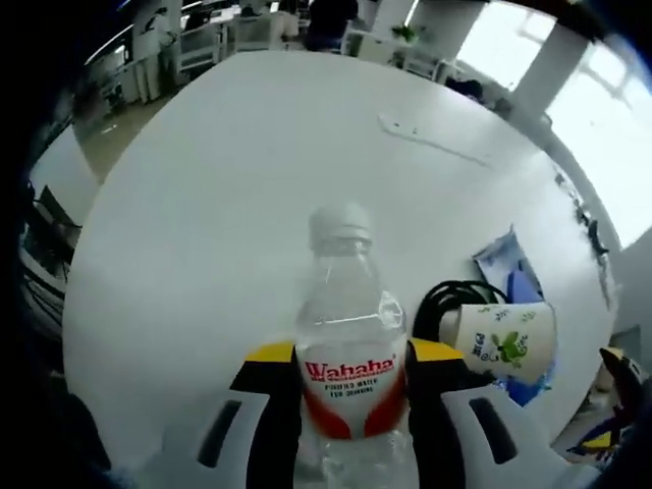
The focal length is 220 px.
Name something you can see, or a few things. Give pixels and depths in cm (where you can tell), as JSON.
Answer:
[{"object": "clear wahaha water bottle", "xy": [346, 346]}, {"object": "paper cup", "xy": [504, 341], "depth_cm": 11.1}, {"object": "blue packet", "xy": [506, 267], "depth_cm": 22.3}, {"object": "white round table", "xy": [255, 163], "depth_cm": 21.6}]

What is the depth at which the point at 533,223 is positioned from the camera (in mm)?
320

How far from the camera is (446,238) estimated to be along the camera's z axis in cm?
22.8

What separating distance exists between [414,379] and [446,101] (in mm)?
758

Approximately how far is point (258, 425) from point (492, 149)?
64.2cm

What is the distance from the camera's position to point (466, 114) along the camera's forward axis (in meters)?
0.513

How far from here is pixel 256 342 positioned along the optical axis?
140 millimetres

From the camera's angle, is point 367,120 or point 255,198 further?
point 367,120

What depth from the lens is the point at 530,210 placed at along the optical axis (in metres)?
0.341

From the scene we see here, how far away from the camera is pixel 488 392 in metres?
0.050

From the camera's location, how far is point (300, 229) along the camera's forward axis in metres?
0.191

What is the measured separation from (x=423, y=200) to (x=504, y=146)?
54.2 centimetres

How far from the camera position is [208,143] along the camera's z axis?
0.716 feet

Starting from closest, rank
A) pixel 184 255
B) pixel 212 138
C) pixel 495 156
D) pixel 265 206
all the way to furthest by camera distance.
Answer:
pixel 184 255, pixel 265 206, pixel 212 138, pixel 495 156

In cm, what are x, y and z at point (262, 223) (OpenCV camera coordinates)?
(-7.7, -2.5, 18.5)

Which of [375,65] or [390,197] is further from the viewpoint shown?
[375,65]

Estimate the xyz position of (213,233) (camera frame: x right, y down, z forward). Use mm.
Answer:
(-121, -16, 169)

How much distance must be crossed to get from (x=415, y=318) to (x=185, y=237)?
0.221 meters
